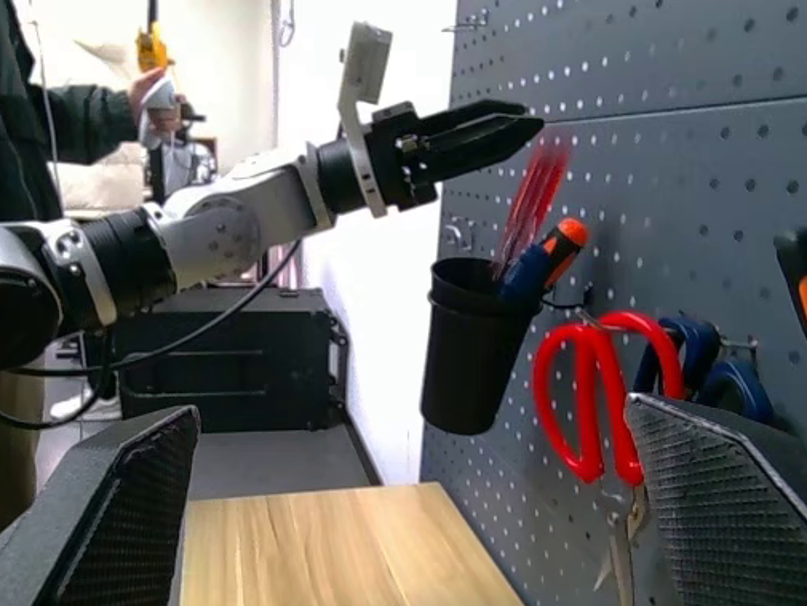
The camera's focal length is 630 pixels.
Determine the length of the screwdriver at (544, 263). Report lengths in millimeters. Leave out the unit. 68
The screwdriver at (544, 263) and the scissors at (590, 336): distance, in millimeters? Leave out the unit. 93
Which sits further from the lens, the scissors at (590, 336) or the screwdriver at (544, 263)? screwdriver
